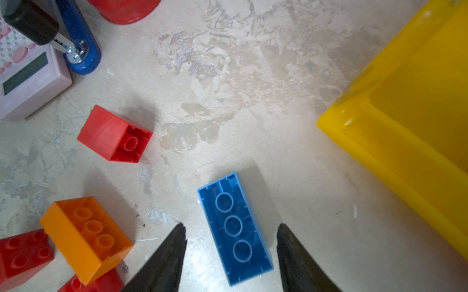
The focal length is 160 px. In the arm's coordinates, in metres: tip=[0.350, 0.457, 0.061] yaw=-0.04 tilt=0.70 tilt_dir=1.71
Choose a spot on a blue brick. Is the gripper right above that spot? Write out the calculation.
Blue brick: at (234, 227)
Where the gripper would land: (237, 226)
Error right in the image ~ -0.003 m
Error up in the image ~ -0.001 m
Image right, in the arm's axes = (cos(yaw), sin(yaw)) = (cos(-0.04), sin(-0.04)) = (0.999, -0.040)
Image up, in the arm's axes = (-sin(yaw), cos(yaw)) = (0.040, 0.999)
Move = error right * image right + error up * image up = -0.003 * (0.999, -0.040) + (-0.001) * (0.040, 0.999) = (-0.003, -0.001) m
New position = tip + move = (0.350, 0.457) + (-0.003, -0.001) = (0.347, 0.456) m
Length of the move = sqrt((-0.003)**2 + (-0.001)**2) = 0.003 m
Lined up (within 0.02 m)? 0.003 < 0.02, so yes
